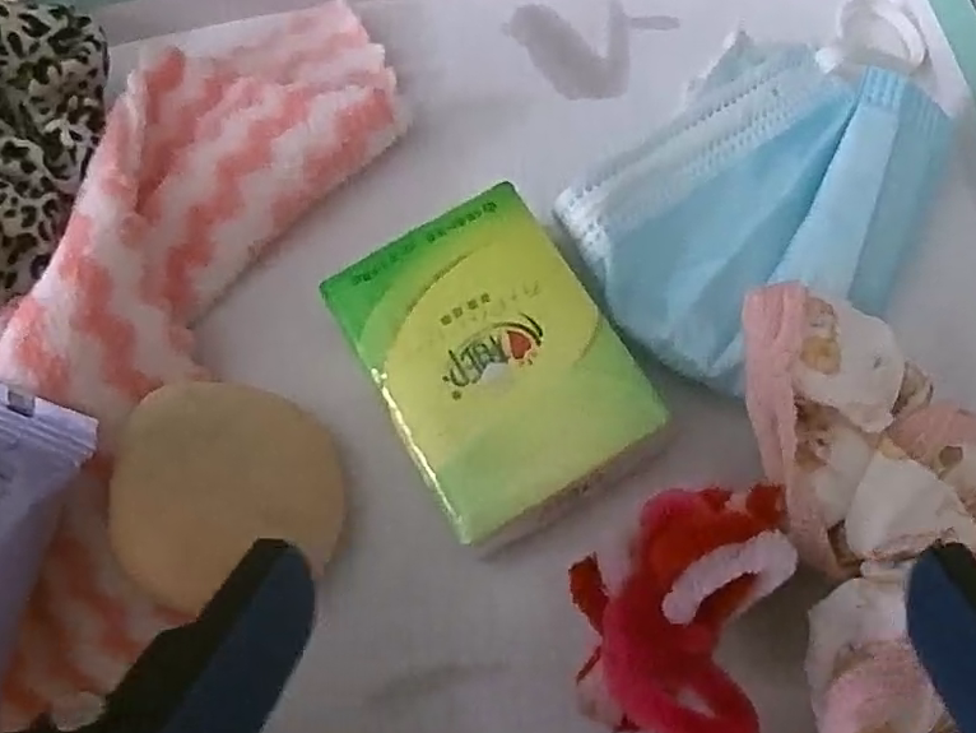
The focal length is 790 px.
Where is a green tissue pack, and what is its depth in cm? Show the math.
Location: (495, 365)
Endpoints: (393, 423), (596, 303)
Apparent size = √((596 − 393)² + (423 − 303)²) = 236 px
Actual size ≈ 4.5 cm
Depth = focal length × actual size / apparent size = 790 × 4.5 / 236 = 15.1 cm
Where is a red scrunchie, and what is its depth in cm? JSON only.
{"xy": [679, 620], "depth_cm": 12.3}
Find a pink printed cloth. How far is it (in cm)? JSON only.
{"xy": [883, 486], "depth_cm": 12.5}
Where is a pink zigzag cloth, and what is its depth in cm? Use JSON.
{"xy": [208, 180], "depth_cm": 16.6}
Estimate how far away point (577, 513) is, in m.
0.16
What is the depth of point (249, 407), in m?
0.14
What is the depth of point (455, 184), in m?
0.19
